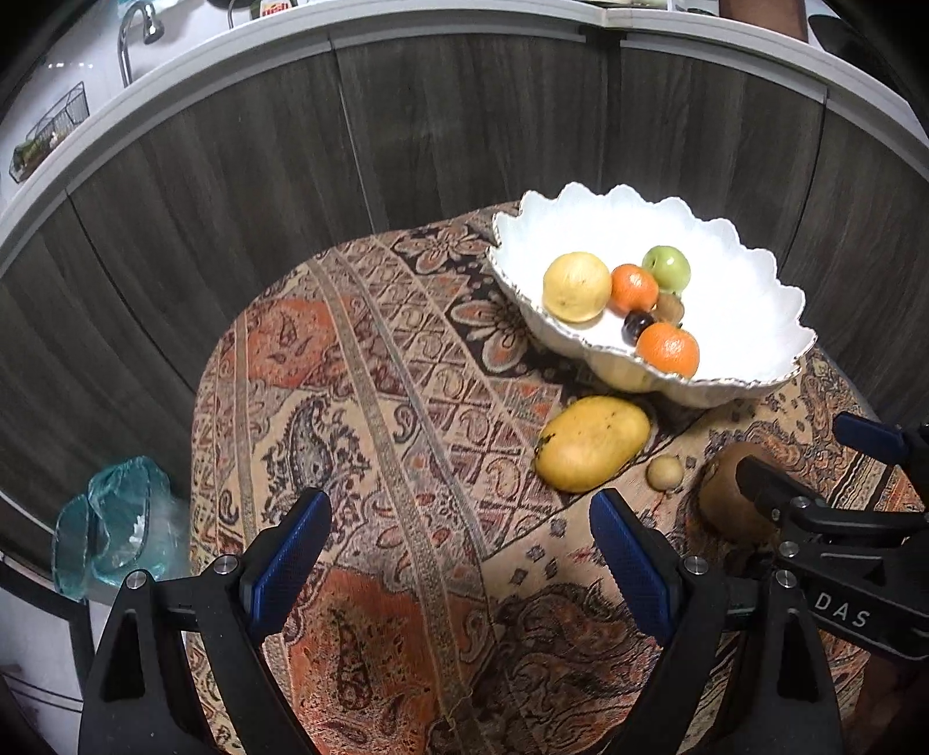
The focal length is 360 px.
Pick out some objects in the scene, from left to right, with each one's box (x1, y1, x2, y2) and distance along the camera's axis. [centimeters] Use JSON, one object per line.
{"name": "white scalloped bowl", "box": [488, 183, 816, 408], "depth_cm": 23.1}
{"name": "yellow round fruit", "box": [534, 396, 651, 493], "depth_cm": 17.9}
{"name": "yellow round fruit", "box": [542, 251, 612, 323], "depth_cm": 23.8}
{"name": "green apple", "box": [642, 246, 691, 295], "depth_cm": 25.9}
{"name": "round brown fruit", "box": [646, 455, 684, 492], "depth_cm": 17.9}
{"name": "round brown fruit", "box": [652, 292, 685, 326], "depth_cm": 25.3}
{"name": "round brown fruit", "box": [698, 442, 778, 545], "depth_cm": 15.2}

